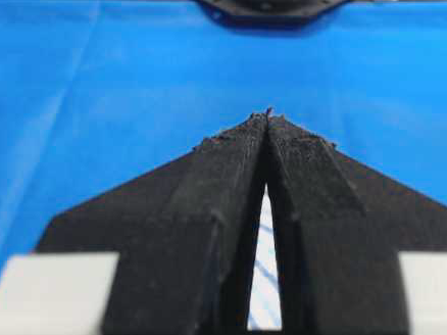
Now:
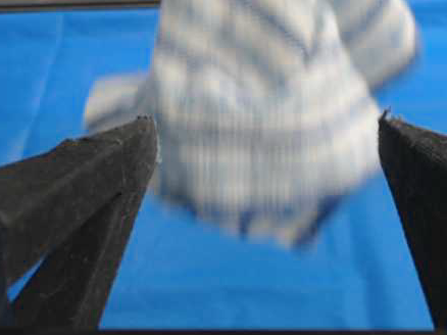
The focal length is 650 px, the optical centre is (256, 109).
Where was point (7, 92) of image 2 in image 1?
[47, 60]
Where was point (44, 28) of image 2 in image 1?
[82, 11]
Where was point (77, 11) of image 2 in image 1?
[112, 0]
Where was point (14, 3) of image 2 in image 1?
out of view
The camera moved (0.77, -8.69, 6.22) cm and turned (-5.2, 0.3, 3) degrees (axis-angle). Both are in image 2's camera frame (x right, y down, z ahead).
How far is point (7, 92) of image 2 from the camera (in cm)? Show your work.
Match in image 1: (47, 60)
Lens distortion: small
With the camera's turn undone = (47, 60) rotated by (5.2, -0.3, -3) degrees = (37, 11)
Disparity in y = 11 - 92 = -81 px
Pixels from centre = 11 - 109 = -98 px
Depth = (focal length * move down - pixels from centre * move ahead) / disparity = (650 * (-8.69) - (-98) * 6.22) / (-81) = (-5648.5 - (-609.56)) / (-81) = -5038.94 / (-81) = 62.2 cm
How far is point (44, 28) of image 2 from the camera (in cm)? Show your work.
Match in image 1: (82, 11)
Lens distortion: small
With the camera's turn undone = (82, 11) rotated by (5.2, -0.3, -3) degrees = (69, -41)
Disparity in y = -41 - 28 = -69 px
Pixels from centre = -41 - 109 = -150 px
Depth = (focal length * move down - pixels from centre * move ahead) / disparity = (650 * (-8.69) - (-150) * 6.22) / (-69) = (-5648.5 - (-933)) / (-69) = -4715.5 / (-69) = 68.3 cm
